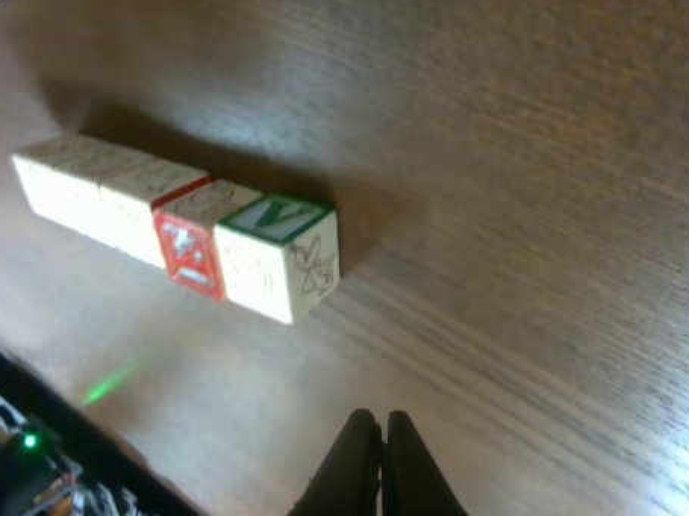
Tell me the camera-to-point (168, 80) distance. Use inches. 7.3
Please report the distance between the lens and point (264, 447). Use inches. 11.5
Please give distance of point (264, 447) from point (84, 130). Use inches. 7.6
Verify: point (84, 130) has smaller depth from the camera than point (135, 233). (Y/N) N
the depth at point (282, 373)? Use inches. 9.4
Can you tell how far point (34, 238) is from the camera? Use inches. 13.1
